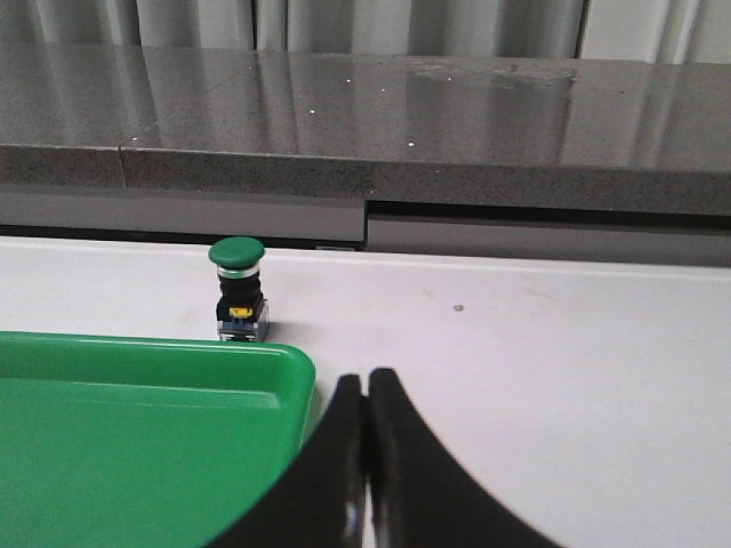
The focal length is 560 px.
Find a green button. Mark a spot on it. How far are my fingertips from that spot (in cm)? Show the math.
Where the fingertips would meet: pixel (376, 415), depth: about 11.7 cm
Green button: pixel (240, 251), depth: about 38.7 cm
Ahead = object depth - fingertip depth = 38.7 - 11.7 = 27.0 cm
Right of the fingertips: about -8.7 cm
Down from the fingertips: about -3.8 cm
Total distance = sqrt(ahead^2 + right^2 + down^2) = sqrt(27.0^2 + (-8.7)^2 + (-3.8)^2) = 28.6 cm
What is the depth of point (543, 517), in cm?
29.7
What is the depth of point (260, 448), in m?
0.333
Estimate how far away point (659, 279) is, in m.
0.520
